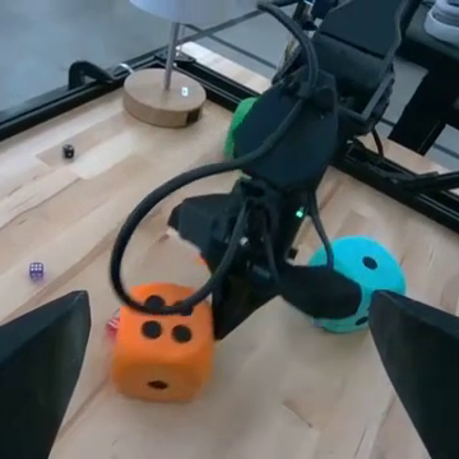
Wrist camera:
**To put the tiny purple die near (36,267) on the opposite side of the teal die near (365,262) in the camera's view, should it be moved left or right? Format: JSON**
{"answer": "right"}

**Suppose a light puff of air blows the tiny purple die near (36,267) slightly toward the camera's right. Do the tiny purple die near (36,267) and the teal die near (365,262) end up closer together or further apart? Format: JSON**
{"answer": "closer together"}

